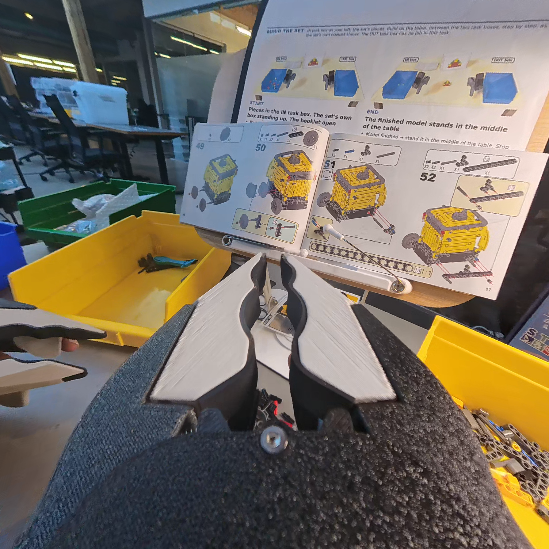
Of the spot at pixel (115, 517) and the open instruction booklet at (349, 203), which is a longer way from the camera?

the open instruction booklet at (349, 203)

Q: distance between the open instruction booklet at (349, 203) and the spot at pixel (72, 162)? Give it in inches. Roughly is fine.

around 195 inches

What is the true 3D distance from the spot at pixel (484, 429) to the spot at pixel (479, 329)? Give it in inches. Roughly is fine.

around 7 inches

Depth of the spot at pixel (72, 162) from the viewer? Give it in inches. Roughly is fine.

around 149 inches

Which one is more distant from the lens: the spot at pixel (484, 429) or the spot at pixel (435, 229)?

the spot at pixel (484, 429)

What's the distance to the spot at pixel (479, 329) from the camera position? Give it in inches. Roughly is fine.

around 16 inches

